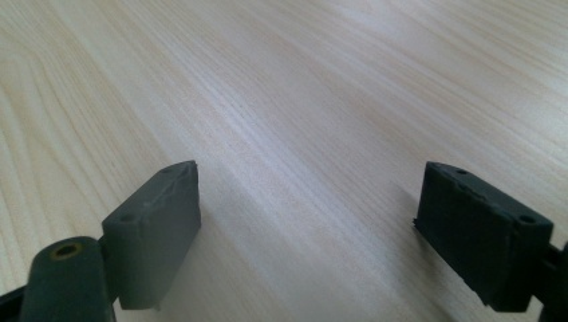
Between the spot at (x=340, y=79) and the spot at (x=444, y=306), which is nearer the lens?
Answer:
The spot at (x=444, y=306).
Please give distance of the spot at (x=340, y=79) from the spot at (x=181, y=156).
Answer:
7.9 centimetres.
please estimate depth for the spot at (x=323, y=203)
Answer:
10.7 centimetres.
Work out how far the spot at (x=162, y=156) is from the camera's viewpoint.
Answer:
11.7 centimetres.
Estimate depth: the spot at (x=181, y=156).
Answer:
11.7 centimetres.
